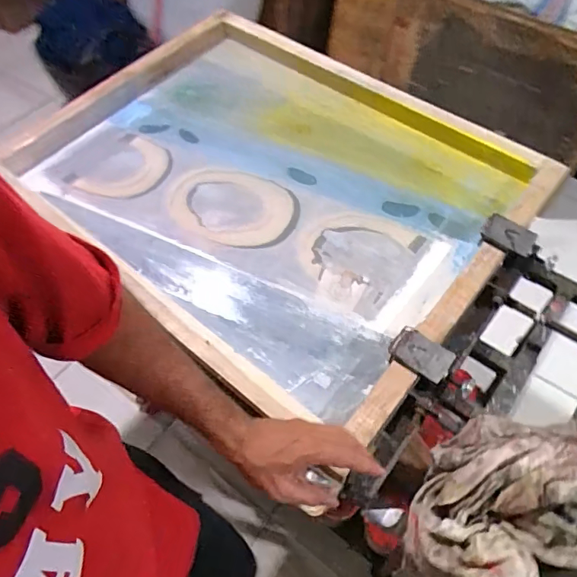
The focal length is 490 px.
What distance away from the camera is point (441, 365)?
651mm

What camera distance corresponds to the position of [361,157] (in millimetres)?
957

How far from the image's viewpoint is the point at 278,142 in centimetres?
99.1

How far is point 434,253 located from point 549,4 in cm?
134.9

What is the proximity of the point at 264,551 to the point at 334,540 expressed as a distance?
0.186 metres

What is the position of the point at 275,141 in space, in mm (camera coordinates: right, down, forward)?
(-26, -295, 986)

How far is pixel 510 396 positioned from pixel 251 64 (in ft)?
2.944

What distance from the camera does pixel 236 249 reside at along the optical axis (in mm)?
839

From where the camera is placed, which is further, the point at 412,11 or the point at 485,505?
the point at 412,11

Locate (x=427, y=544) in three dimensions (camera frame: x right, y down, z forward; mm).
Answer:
(170, 314, 583)

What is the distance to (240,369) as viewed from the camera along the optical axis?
0.687 metres

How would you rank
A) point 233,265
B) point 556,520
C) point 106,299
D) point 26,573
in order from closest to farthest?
point 26,573
point 106,299
point 556,520
point 233,265

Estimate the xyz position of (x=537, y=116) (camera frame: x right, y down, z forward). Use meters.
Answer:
(0.850, -0.589, 1.636)

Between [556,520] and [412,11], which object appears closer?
[556,520]

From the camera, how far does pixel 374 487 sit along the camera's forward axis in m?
0.625

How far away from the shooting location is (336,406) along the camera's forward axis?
2.227 ft

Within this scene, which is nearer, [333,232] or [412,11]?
[333,232]

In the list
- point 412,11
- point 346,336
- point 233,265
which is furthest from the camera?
point 412,11

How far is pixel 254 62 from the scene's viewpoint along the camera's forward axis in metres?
1.128

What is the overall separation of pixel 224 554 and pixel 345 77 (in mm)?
941

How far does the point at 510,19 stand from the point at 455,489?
1.506 meters

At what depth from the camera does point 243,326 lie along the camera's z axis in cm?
76.2

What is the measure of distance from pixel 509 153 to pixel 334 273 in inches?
16.51
